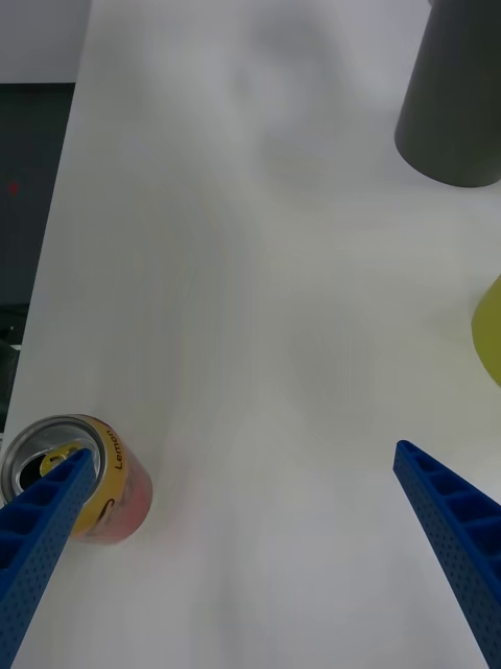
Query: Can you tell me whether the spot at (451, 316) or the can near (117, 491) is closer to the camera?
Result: the can near (117, 491)
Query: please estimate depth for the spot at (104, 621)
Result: 276mm
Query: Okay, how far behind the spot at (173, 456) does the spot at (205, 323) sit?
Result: 66mm
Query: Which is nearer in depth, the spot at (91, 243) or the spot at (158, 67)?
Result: the spot at (91, 243)
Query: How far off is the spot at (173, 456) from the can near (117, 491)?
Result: 109mm
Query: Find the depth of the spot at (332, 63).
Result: 657mm
